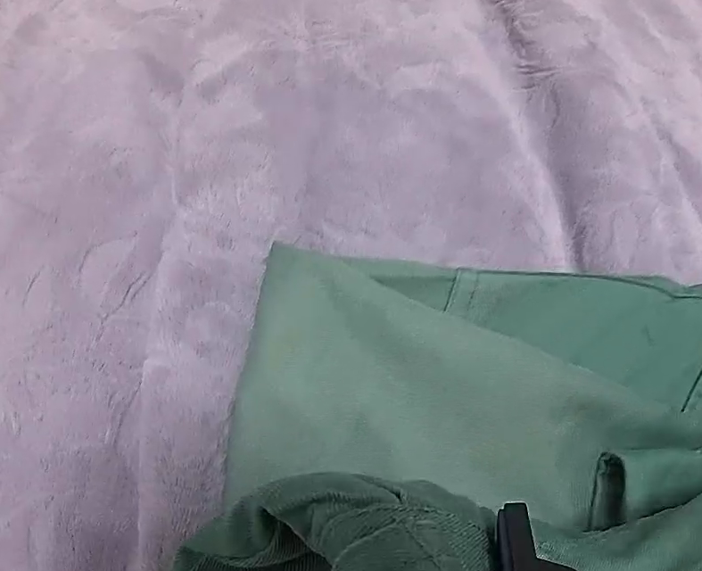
<question>i need the depth for the spot at <673, 237>
In mm, please. A rough figure will do. Format: JSON</question>
<answer>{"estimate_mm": 235}</answer>
<question>What's the distance to the spot at <385, 278> from the camera position (mm)? A rough figure will do. Format: JSON</question>
<answer>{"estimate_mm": 201}</answer>
<question>Need depth of the spot at <369, 110> from the camera. In mm, please. A rough figure will do. Format: JSON</question>
<answer>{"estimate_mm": 234}</answer>
